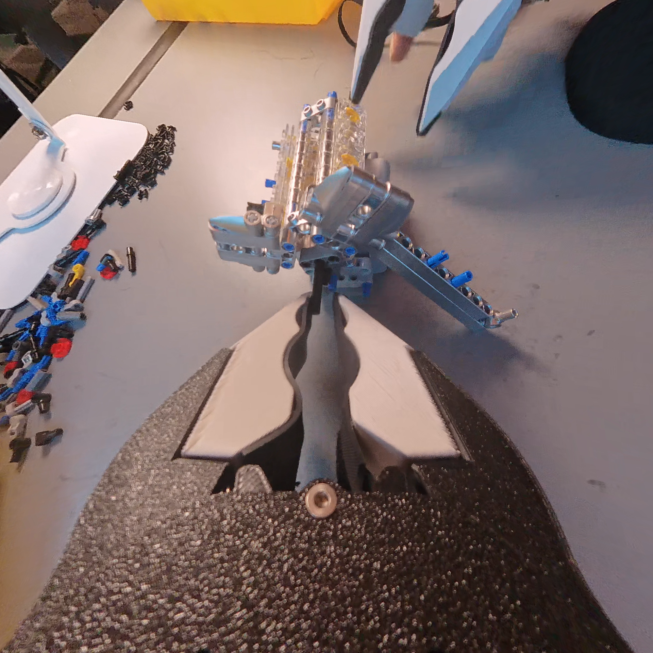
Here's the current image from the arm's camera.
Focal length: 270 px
Of the pair the yellow box at 240,10 and the long grey beam at 441,286, the one farther out is the yellow box.
Seen from the camera, point 18,114 lies at a depth of 119.1 cm.
The scene depth at point 169,408 is 7.5 cm.
Out of point 12,22 and the black axle at 319,282, the one further from the camera is point 12,22.
In this image, the depth of the grey table at 530,388 is roughly 14.1 cm.
